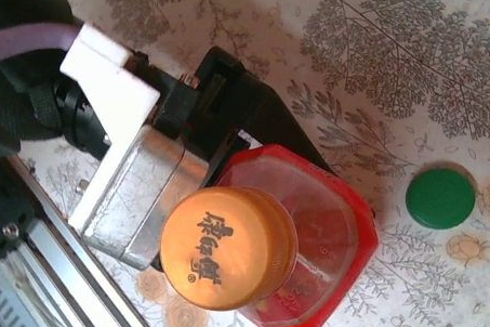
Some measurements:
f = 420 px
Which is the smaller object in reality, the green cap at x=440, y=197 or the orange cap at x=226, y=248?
the orange cap
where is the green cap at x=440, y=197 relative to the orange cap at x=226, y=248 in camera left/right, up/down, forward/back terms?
143 mm right, 18 mm up and 177 mm forward
